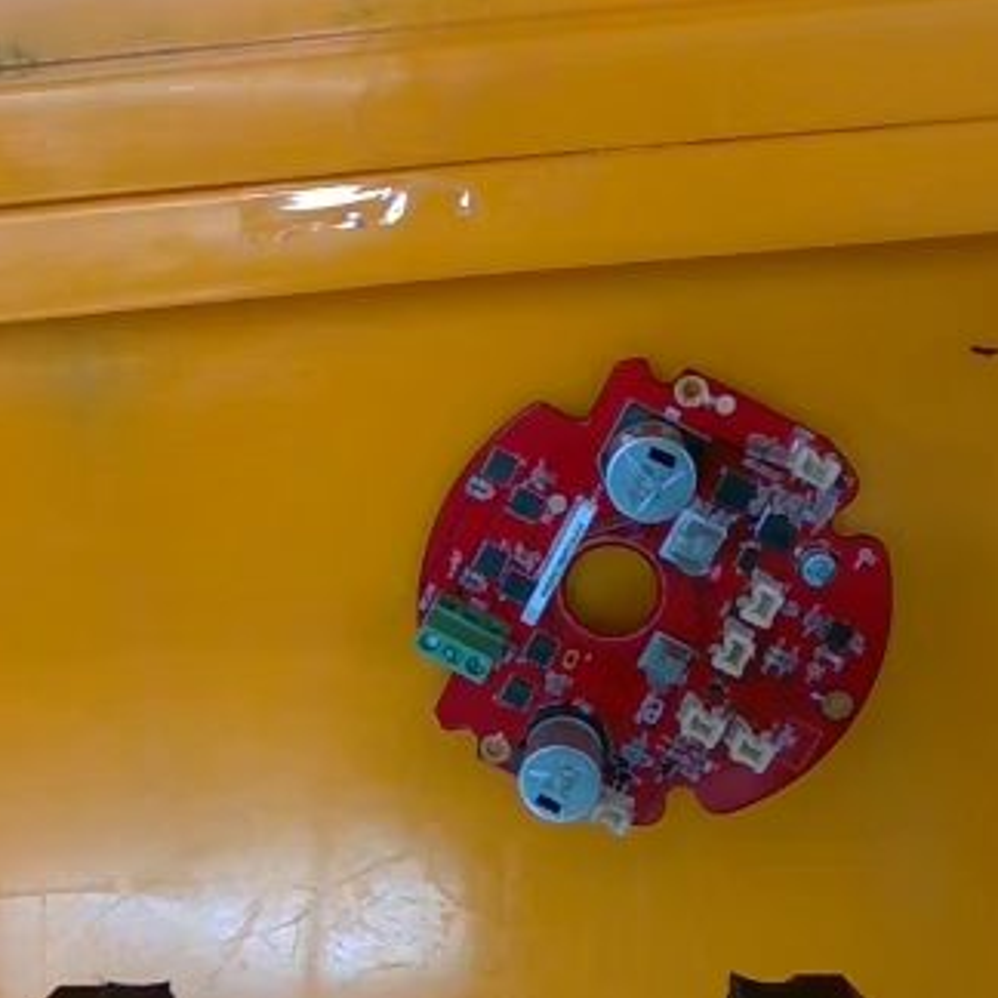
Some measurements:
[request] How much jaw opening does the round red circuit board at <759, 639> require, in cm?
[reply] About 9.1cm
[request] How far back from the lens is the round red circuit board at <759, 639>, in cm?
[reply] About 23.5cm
